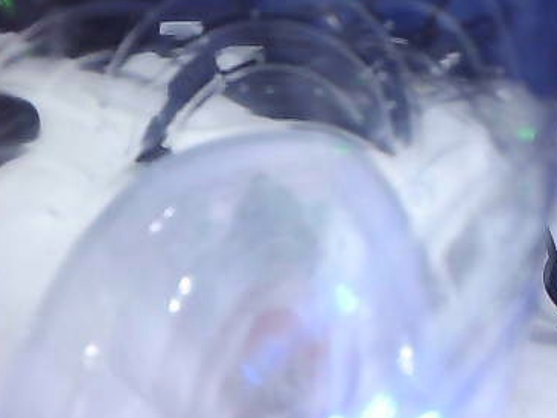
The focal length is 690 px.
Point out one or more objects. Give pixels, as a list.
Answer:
- clear bottle wall (292, 321)

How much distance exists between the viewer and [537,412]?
0.227 m

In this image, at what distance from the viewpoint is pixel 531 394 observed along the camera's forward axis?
9.17 inches

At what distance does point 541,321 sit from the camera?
0.261 meters

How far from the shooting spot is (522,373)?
240mm
